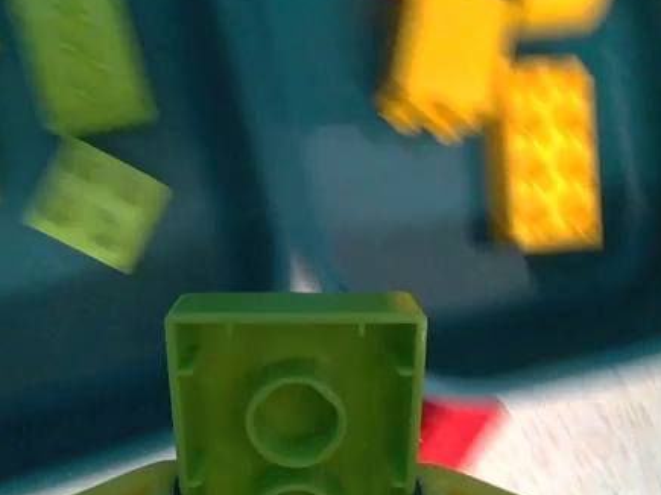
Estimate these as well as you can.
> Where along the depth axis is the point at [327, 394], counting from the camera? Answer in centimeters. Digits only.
7
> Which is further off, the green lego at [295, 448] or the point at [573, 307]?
point at [573, 307]
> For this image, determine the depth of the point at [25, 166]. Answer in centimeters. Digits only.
20
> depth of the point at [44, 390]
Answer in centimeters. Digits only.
19
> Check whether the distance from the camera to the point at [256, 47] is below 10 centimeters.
No.
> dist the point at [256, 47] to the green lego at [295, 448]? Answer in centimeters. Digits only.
17
